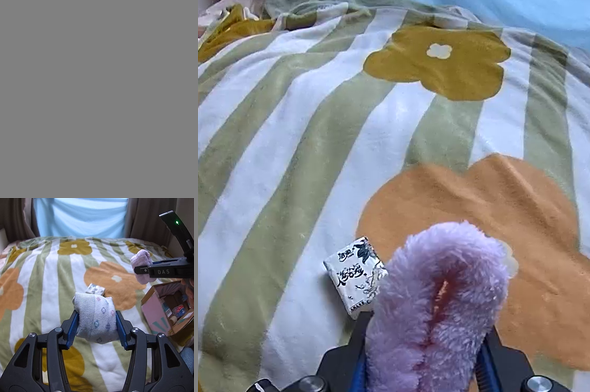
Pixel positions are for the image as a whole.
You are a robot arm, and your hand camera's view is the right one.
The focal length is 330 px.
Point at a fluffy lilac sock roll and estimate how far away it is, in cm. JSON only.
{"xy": [435, 346], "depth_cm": 9.2}
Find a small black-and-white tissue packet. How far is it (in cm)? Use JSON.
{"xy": [355, 276], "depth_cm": 28.4}
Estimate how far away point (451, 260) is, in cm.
9.2
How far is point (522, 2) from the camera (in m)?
0.746
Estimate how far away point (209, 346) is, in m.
0.267
